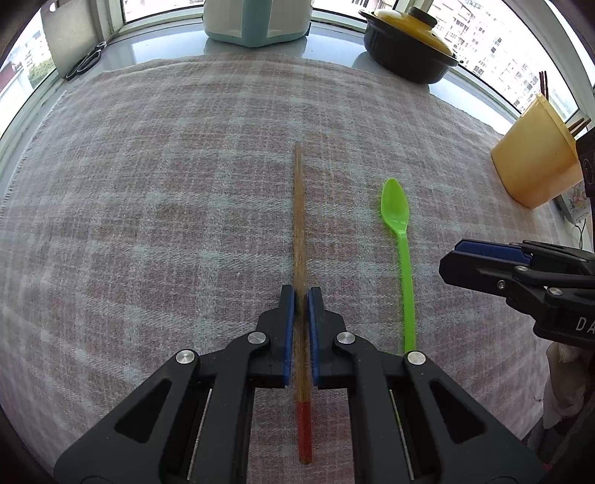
[request] what is distance of the chopstick near (299,223) to the camera
Answer in inches. Round it.
[reply] Somewhere near 6in.
[request] Give me the range from the camera to pixel (119,228). Answer in inches. Round it.
[reply] I'd estimate 5in.
[request] How far back from the lens is pixel (303,158), in inches? Round it.
[reply] Approximately 6in.
[request] At what distance from the camera does pixel (354,134) appear, in inches? Round it.
[reply] Approximately 7in.
[request] Pick the nearer of pixel (158,126) and pixel (132,344).
[reply] Should be pixel (132,344).
[request] Can you estimate how far the chopstick near (299,223) is from pixel (158,126), in inches? Round it.
[reply] I'd say 6in.
